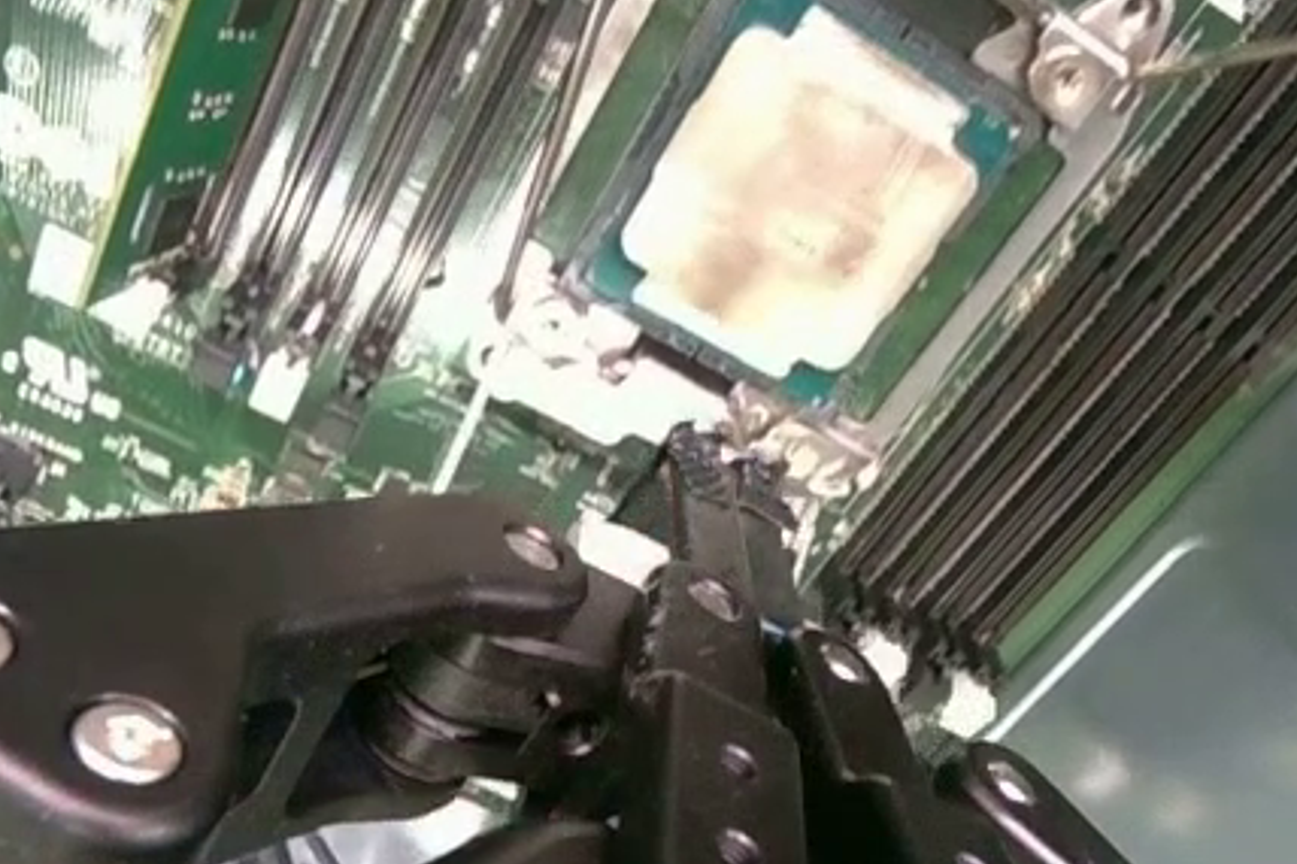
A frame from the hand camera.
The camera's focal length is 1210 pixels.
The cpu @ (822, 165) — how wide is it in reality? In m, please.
0.043 metres.
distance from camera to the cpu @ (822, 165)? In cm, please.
17.6 centimetres.
